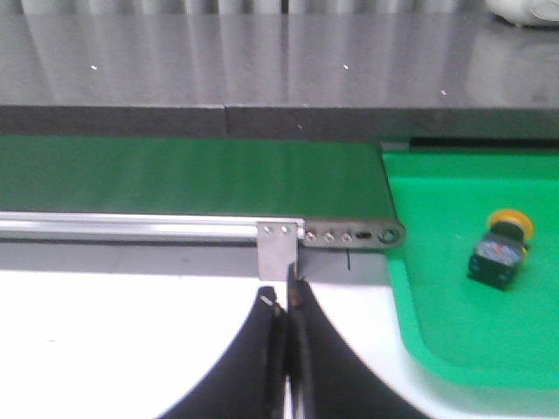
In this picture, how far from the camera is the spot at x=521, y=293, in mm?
370
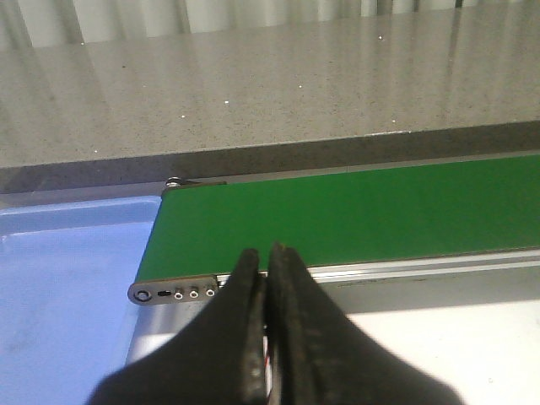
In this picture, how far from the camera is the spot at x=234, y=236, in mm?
418
